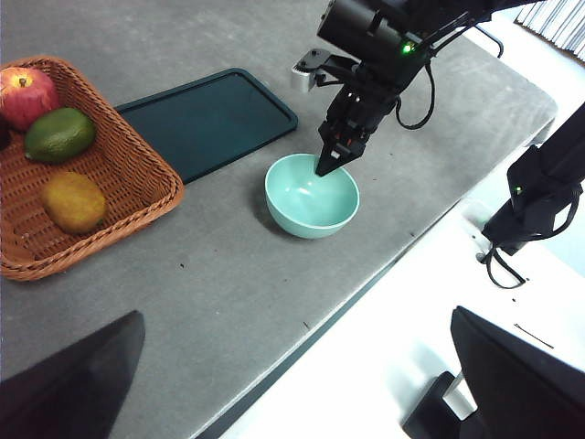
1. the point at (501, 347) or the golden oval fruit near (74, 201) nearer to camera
the point at (501, 347)
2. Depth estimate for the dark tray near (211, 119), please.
0.63 metres
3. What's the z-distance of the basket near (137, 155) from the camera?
0.49 metres
